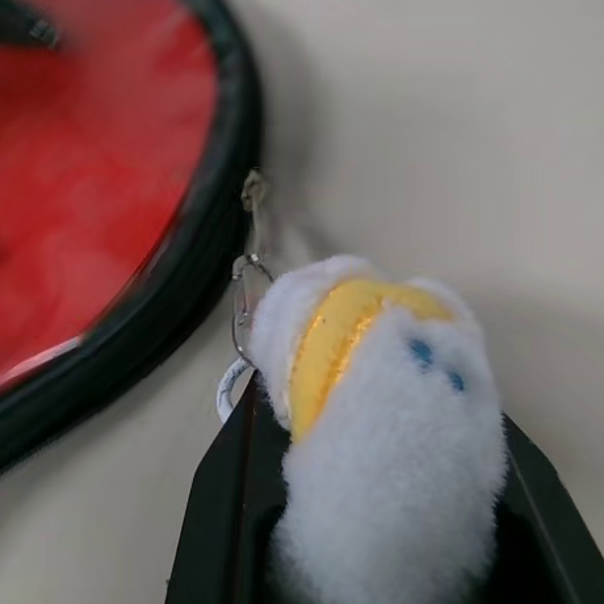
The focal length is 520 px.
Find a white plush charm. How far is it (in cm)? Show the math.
Position in the image: (373, 364)
Opposite edges: (287, 452), (501, 428)
Span in the image = sqrt((501 - 287)^2 + (452 - 428)^2) = 215 px
Actual span ≈ 2.7 cm
Distance = focal length * actual span / span in the image = 520 * 2.7 / 215 = 6.5 cm
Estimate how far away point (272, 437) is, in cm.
6.9
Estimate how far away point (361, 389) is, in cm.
6.2
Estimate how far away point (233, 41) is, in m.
0.166
